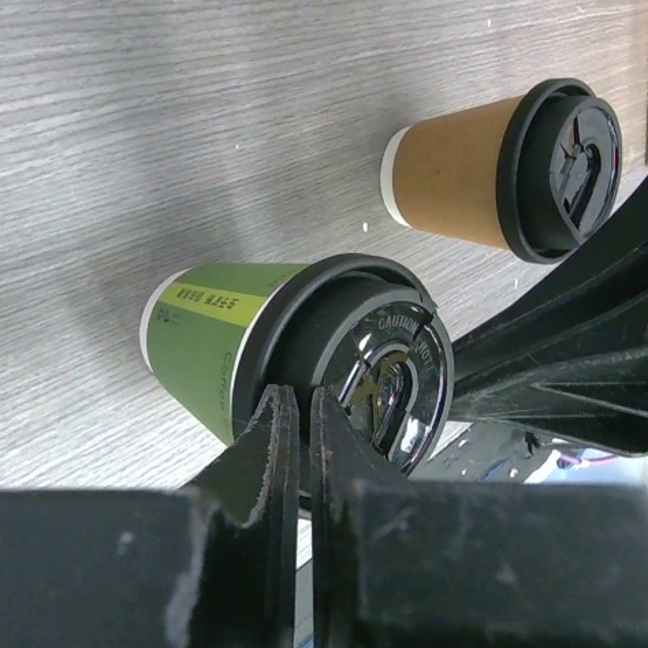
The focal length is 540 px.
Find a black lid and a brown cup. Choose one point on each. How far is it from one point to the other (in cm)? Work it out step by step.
Black lid: at (559, 164), depth ≈ 24.7 cm
Brown cup: at (517, 174), depth ≈ 24.4 cm
Difference across the image ≈ 2.1 cm
Depth difference = 24.7 − 24.4 = 0.3 cm
Total distance = √(difference across the image² + depth difference²) = √(2.1² + 0.3²) = 2.1 cm
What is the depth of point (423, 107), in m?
0.33
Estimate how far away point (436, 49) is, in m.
0.33
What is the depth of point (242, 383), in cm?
15.4
